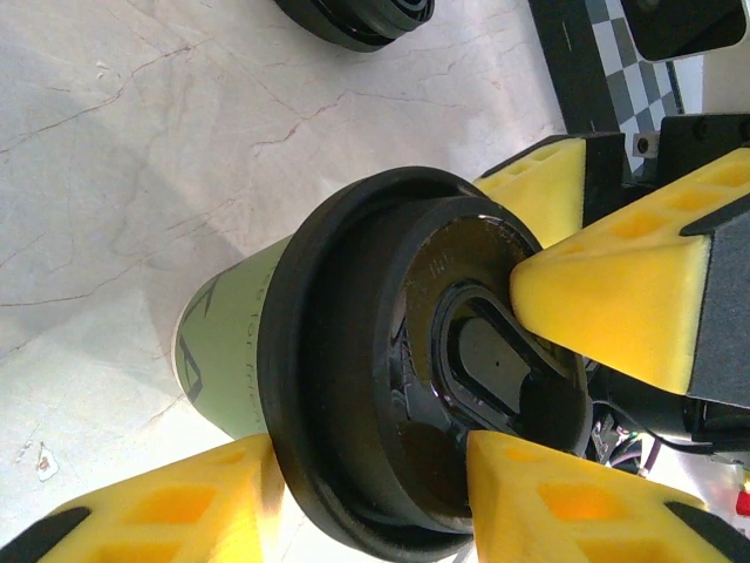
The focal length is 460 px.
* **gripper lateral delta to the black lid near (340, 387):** Left by 6 mm
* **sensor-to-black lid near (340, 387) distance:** 80 mm
